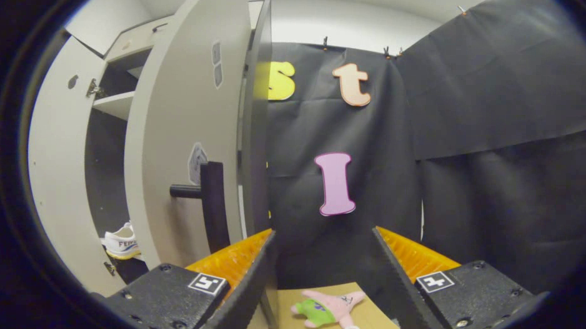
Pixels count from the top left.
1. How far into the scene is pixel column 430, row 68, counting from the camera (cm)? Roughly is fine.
72 cm
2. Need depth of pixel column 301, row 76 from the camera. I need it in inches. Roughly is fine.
39 in
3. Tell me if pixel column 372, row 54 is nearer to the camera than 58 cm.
no
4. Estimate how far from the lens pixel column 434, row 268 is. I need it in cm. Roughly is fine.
7 cm
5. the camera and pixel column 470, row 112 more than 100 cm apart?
no
